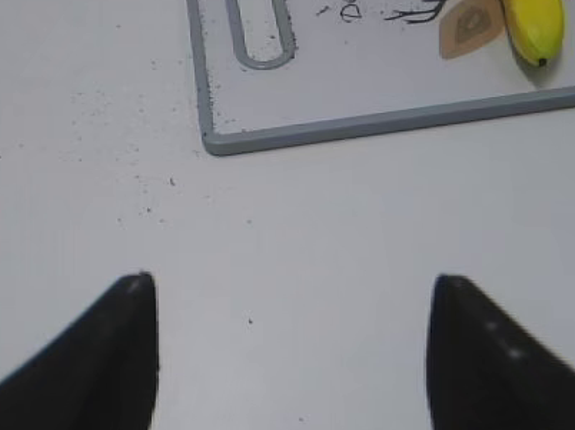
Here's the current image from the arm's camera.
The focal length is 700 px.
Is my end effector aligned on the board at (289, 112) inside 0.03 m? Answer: no
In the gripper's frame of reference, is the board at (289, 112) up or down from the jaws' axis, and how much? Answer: 0.063 m down
